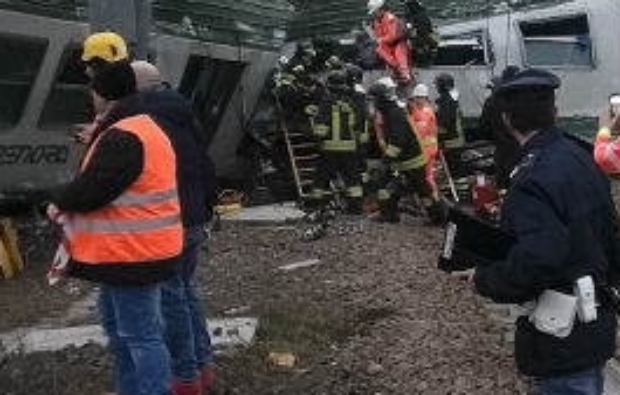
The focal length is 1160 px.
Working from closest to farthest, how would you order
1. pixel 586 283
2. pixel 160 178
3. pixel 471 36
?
pixel 586 283, pixel 160 178, pixel 471 36

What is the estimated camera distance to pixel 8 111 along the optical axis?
390 inches

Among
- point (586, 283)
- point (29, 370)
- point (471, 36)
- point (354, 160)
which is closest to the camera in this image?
point (586, 283)

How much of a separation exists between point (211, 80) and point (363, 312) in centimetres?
654

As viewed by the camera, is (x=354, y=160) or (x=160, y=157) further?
(x=354, y=160)

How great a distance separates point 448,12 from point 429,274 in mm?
8114

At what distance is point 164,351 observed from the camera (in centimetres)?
514

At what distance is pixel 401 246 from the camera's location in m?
10.9

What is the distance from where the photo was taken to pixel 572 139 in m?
3.58

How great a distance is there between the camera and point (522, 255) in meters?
3.28

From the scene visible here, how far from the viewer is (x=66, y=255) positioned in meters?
5.20

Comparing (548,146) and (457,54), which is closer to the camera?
(548,146)

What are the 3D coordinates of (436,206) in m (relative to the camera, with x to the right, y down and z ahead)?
(1.38, 0.10, 12.69)

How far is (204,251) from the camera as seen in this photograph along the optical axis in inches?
437

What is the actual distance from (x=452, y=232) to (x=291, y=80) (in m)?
10.6

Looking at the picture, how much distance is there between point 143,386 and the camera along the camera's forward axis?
16.8 feet

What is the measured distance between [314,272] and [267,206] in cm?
479

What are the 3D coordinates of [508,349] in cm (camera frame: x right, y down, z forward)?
(117, 90, 688)

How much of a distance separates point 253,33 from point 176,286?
370 inches

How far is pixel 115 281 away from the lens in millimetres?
4985

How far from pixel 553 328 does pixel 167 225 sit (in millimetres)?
2212

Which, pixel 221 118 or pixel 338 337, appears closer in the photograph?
pixel 338 337

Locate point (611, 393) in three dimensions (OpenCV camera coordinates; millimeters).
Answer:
(1437, 935, 5552)
